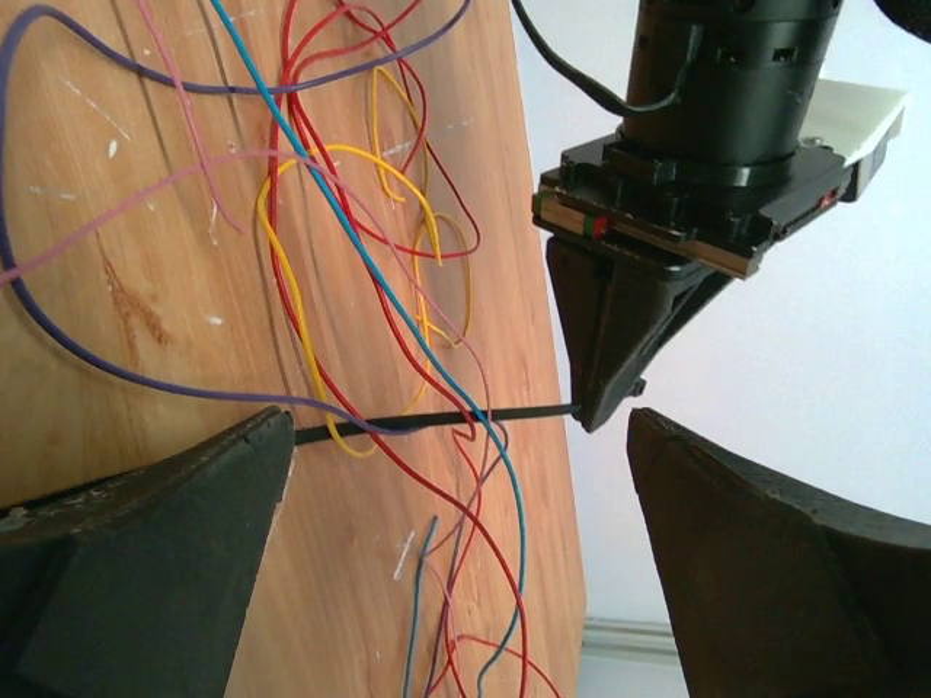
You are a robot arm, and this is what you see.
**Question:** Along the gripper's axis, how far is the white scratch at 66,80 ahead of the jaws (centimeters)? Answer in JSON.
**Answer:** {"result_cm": 3.4}

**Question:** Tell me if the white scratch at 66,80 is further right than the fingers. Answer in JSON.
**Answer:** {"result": false}

